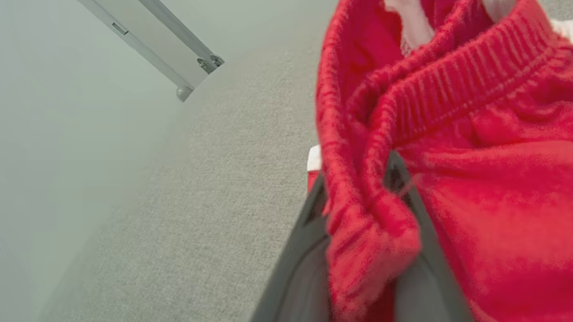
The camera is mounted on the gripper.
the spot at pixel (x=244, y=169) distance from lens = 37.1 cm
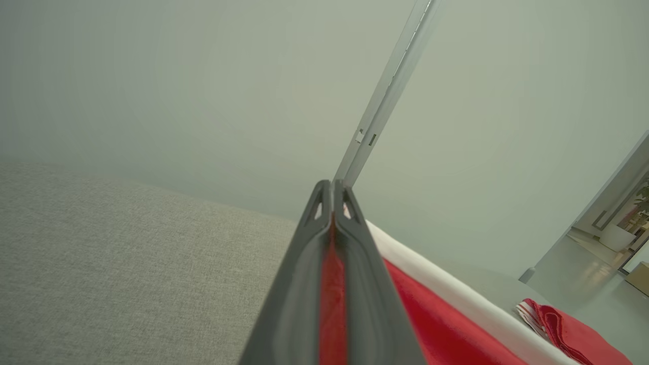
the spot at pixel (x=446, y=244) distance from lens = 91.4 cm
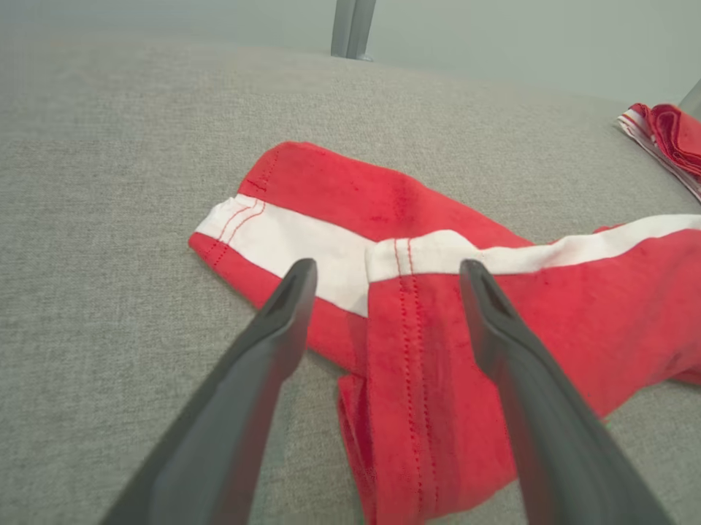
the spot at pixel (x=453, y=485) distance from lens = 11.1 cm
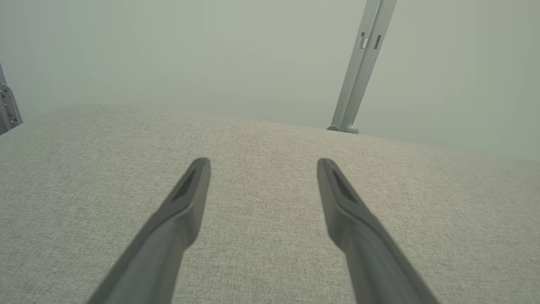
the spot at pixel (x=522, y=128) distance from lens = 83.8 cm
